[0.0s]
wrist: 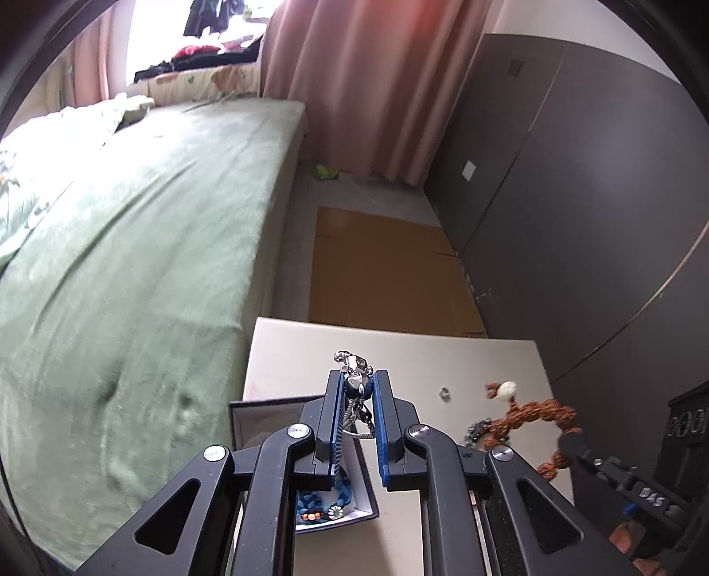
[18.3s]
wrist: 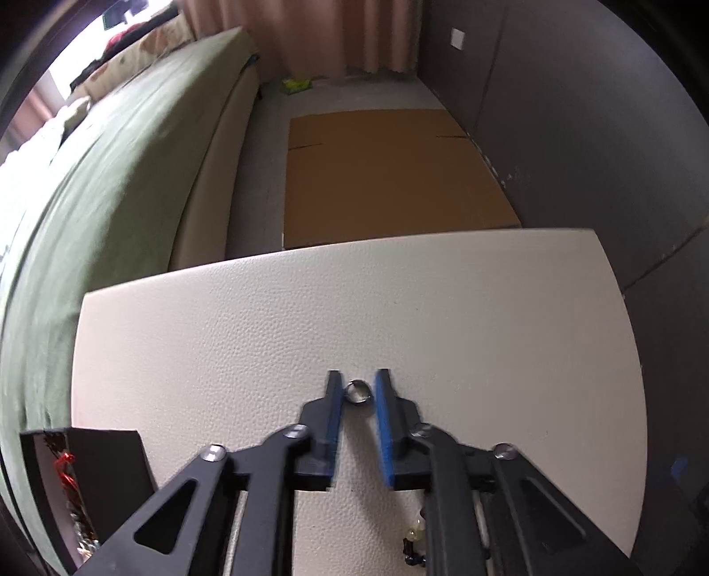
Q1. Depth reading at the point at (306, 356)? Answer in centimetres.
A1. I'd estimate 13 cm.

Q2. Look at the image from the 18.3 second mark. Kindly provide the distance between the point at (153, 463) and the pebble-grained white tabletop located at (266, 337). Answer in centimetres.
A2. About 11 cm.

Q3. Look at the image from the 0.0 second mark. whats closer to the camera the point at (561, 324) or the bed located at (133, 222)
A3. That would be the bed located at (133, 222).

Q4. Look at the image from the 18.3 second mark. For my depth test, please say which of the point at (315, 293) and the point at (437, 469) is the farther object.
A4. That would be the point at (315, 293).

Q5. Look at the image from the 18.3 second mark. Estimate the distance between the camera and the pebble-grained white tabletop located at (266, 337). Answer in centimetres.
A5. About 14 cm.

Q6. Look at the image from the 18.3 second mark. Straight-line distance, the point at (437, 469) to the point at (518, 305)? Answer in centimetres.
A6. Roughly 11 cm in a straight line.

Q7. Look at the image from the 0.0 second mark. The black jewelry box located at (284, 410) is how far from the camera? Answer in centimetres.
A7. The depth is 23 cm.

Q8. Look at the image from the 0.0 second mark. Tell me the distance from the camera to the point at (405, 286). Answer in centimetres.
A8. Around 106 cm.

